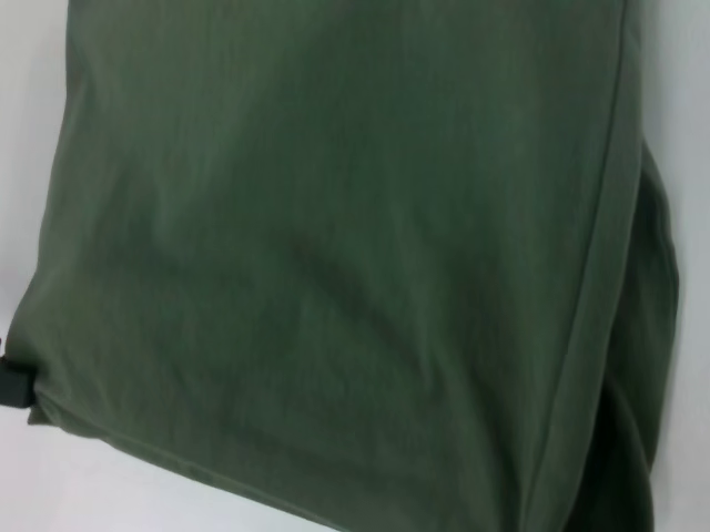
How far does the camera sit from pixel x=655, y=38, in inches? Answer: 8.3 in.
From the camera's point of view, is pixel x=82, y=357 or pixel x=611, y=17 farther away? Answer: Pixel x=82, y=357.
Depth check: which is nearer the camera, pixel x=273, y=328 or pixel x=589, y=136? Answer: Pixel x=589, y=136.
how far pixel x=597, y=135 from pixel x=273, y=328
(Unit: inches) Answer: 4.9 in.
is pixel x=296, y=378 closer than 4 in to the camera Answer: No.
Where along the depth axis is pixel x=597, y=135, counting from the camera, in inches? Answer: 8.1 in.
